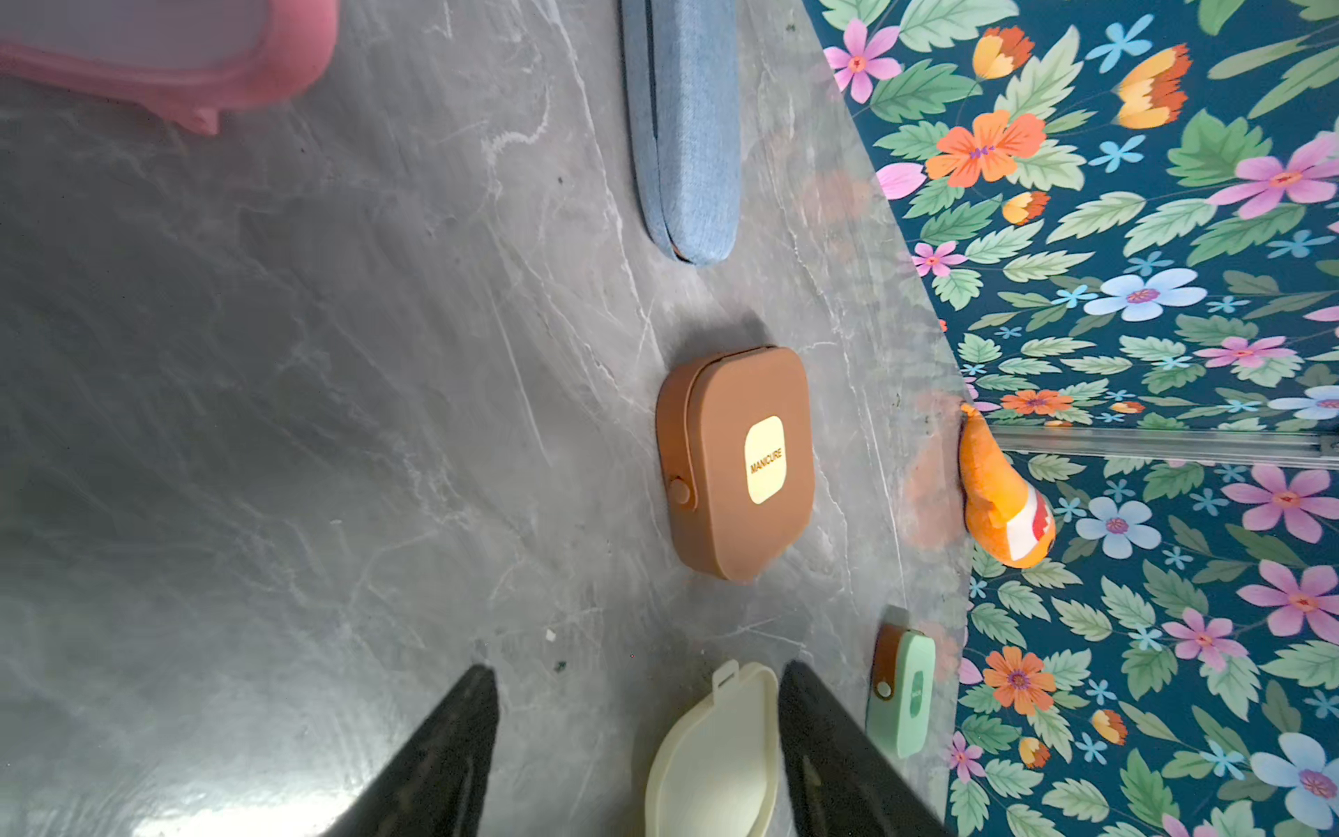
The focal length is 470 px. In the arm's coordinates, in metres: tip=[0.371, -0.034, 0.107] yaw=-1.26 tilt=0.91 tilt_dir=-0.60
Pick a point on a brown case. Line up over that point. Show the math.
Brown case: pixel (736, 469)
Going straight down, the gripper lands at: (454, 588)
Error right in the picture ≈ 0.125 m
Error up in the picture ≈ 0.033 m
Picture right, in the arm's axes = (cos(yaw), sin(yaw)) = (cos(-1.26), sin(-1.26)) = (0.306, -0.952)
Picture up, in the arm's axes = (-sin(yaw), cos(yaw)) = (0.952, 0.306)
Move = error right · picture right + error up · picture up = 0.125 · (0.306, -0.952) + 0.033 · (0.952, 0.306) = (0.070, -0.109) m
Target = tip + move = (0.371, -0.034) + (0.070, -0.109) = (0.441, -0.143) m
Distance to move = √(0.070² + (-0.109)²) = 0.130 m
Lined up to begin with (within 0.02 m)? 0.130 ≥ 0.02, so no
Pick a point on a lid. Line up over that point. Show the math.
Lid: pixel (713, 780)
Going straight down, the gripper lands at: (454, 588)
Error right in the picture ≈ 0.151 m
Error up in the picture ≈ -0.135 m
Picture right, in the arm's axes = (cos(yaw), sin(yaw)) = (cos(-1.26), sin(-1.26)) = (0.306, -0.952)
Picture up, in the arm's axes = (-sin(yaw), cos(yaw)) = (0.952, 0.306)
Move = error right · picture right + error up · picture up = 0.151 · (0.306, -0.952) + (-0.135) · (0.952, 0.306) = (-0.082, -0.185) m
Target = tip + move = (0.371, -0.034) + (-0.082, -0.185) = (0.289, -0.219) m
Distance to move = √((-0.082)² + (-0.185)²) = 0.202 m
Lined up to begin with (within 0.02 m)? 0.202 ≥ 0.02, so no
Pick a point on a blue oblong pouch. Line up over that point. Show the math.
Blue oblong pouch: pixel (681, 54)
Going straight down, the gripper lands at: (454, 588)
Error right in the picture ≈ 0.071 m
Error up in the picture ≈ 0.191 m
Picture right, in the arm's axes = (cos(yaw), sin(yaw)) = (cos(-1.26), sin(-1.26)) = (0.306, -0.952)
Picture up, in the arm's axes = (-sin(yaw), cos(yaw)) = (0.952, 0.306)
Move = error right · picture right + error up · picture up = 0.071 · (0.306, -0.952) + 0.191 · (0.952, 0.306) = (0.204, -0.009) m
Target = tip + move = (0.371, -0.034) + (0.204, -0.009) = (0.575, -0.043) m
Distance to move = √(0.204² + (-0.009)²) = 0.204 m
Lined up to begin with (within 0.02 m)? 0.204 ≥ 0.02, so no
